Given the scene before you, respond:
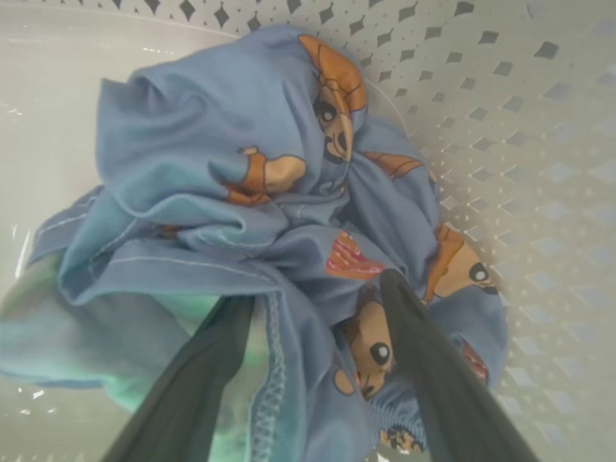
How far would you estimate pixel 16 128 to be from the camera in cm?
12.4

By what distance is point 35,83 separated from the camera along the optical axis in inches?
4.75

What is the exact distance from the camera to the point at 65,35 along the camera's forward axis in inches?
4.49

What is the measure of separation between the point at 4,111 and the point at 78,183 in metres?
0.036

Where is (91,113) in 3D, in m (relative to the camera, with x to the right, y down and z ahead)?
(-0.088, -0.048, 0.129)

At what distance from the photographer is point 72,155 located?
0.432 ft

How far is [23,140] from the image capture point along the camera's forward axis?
125mm

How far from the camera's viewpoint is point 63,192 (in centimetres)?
13.4

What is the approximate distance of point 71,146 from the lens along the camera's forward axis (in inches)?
5.14

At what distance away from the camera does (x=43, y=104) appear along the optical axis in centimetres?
12.4

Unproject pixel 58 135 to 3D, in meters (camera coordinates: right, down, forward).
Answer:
(-0.100, -0.038, 0.128)

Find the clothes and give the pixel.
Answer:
(225,147)
